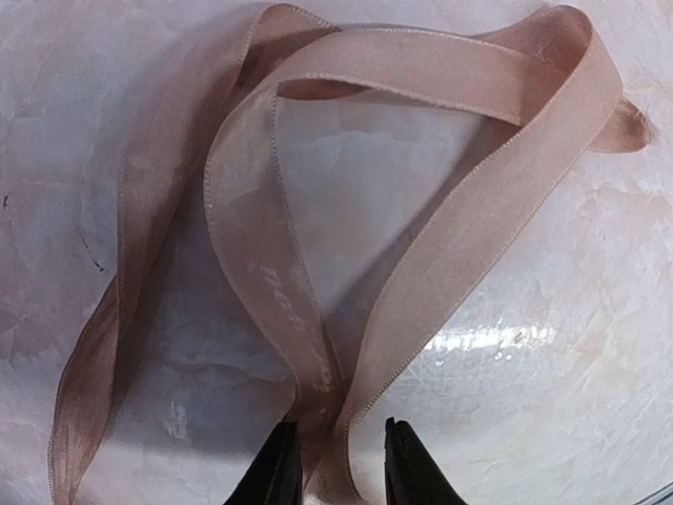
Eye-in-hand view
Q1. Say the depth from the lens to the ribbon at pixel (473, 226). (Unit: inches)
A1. 4.0 in.

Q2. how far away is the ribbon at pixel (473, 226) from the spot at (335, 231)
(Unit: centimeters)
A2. 4.0 cm.

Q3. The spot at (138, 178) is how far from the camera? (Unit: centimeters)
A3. 8.9 cm.

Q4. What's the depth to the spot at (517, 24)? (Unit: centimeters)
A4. 9.3 cm.

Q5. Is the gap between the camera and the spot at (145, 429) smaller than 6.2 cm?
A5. Nope.

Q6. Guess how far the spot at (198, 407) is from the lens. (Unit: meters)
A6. 0.104 m.

